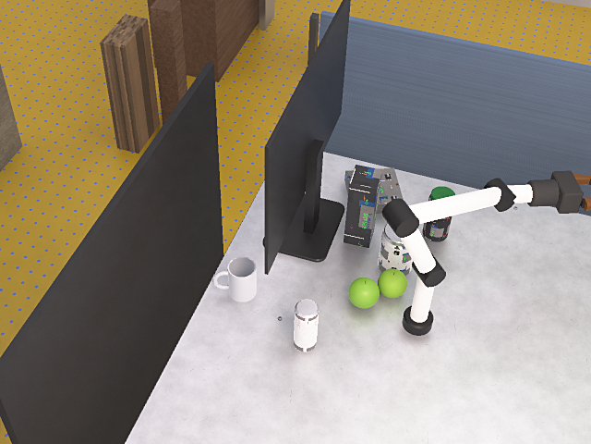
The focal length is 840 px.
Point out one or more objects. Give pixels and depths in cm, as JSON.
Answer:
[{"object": "mug", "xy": [239, 279], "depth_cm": 196.0}, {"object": "can", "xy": [306, 325], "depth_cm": 184.7}]

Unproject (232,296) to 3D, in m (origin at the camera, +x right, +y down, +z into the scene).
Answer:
(-0.152, 0.179, 2.020)

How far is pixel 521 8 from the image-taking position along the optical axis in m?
4.433

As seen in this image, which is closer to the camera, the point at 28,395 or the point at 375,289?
the point at 28,395

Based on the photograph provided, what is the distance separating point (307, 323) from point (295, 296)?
201 mm

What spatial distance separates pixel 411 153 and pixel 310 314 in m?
1.087

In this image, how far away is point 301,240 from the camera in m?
2.151

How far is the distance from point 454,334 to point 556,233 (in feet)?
1.495

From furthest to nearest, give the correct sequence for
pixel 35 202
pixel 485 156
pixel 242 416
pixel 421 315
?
pixel 35 202
pixel 485 156
pixel 421 315
pixel 242 416

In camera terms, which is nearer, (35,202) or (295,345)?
(295,345)

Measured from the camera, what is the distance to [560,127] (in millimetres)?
2515

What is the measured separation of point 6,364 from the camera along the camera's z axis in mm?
1627

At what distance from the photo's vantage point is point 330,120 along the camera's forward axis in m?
2.165

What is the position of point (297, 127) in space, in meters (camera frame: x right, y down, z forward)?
(0.005, -0.205, 1.819)

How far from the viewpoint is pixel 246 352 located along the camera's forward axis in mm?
1919

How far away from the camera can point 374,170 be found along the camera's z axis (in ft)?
6.704

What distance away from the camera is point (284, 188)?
6.041ft

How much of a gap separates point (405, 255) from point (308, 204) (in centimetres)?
27.3
